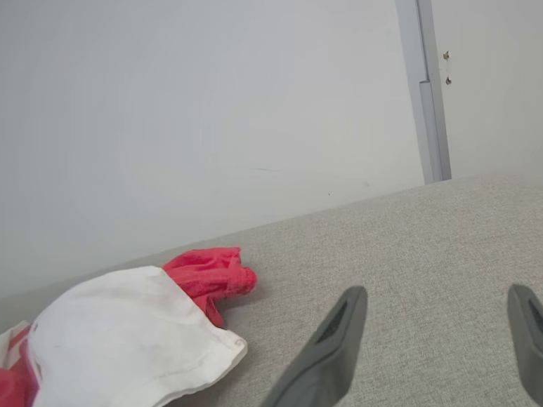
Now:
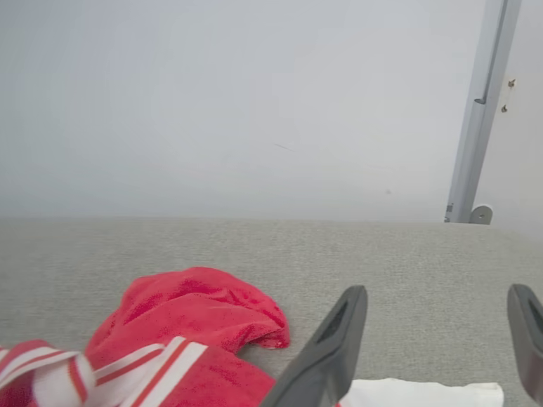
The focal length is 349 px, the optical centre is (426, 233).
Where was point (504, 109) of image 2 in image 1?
[448, 81]
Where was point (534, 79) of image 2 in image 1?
[465, 46]
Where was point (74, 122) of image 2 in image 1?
[81, 197]
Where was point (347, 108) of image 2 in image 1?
[307, 118]
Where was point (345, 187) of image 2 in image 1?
[328, 192]
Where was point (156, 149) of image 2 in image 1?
[156, 202]
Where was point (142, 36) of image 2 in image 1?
[120, 105]
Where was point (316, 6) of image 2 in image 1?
[254, 37]
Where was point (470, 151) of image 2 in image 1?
[432, 128]
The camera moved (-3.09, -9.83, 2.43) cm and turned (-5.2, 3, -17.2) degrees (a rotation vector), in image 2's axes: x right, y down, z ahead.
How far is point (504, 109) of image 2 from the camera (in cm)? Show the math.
Match in image 1: (448, 81)
Lens distortion: small
Without the rotation = (448, 81) rotated by (5.2, -3, 17.2) degrees = (481, 54)
Disparity in y = 54 - 109 = -55 px
Pixels from centre = 54 - 233 = -179 px
Depth = (focal length * move down - pixels from centre * move ahead) / disparity = (349 * (-9.83) - (-179) * 2.43) / (-55) = (-3430.67 - (-434.97)) / (-55) = -2995.7 / (-55) = 54.5 cm
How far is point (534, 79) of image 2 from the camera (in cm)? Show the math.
Match in image 1: (465, 46)
Lens distortion: small
Without the rotation = (465, 46) rotated by (5.2, -3, 17.2) degrees = (509, 24)
Disparity in y = 24 - 79 = -55 px
Pixels from centre = 24 - 233 = -209 px
Depth = (focal length * move down - pixels from centre * move ahead) / disparity = (349 * (-9.83) - (-209) * 2.43) / (-55) = (-3430.67 - (-507.87)) / (-55) = -2922.8 / (-55) = 53.1 cm
